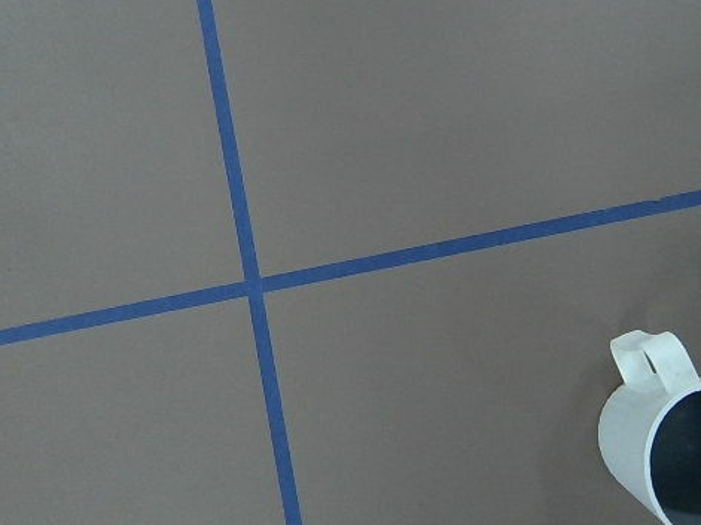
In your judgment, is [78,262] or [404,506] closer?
[404,506]

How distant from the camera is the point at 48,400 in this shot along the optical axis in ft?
1.510

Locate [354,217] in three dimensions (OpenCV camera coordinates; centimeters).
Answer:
(0.3, -2.9, 45.3)

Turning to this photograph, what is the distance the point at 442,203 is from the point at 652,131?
5.69 inches

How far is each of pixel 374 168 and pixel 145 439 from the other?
0.228m

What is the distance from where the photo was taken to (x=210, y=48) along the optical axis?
1.544 feet

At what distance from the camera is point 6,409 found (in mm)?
462

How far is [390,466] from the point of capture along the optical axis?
1.438 feet

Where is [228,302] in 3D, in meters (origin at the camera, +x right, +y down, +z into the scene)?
(-0.079, 0.026, 0.456)

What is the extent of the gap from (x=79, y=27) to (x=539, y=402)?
39.8 centimetres

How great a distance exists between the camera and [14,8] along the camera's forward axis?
48.5 centimetres

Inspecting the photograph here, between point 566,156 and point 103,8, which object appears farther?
point 103,8

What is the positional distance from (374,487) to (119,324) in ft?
0.637

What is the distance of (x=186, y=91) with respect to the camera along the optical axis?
0.469m

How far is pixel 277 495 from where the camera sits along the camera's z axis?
443mm

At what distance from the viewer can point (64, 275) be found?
466 millimetres

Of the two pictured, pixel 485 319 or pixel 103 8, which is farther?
pixel 103 8

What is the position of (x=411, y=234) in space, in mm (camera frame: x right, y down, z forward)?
(40, -18, 449)

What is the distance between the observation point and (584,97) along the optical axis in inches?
17.56

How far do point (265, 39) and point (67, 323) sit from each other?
0.754 ft

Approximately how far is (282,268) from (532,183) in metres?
0.172
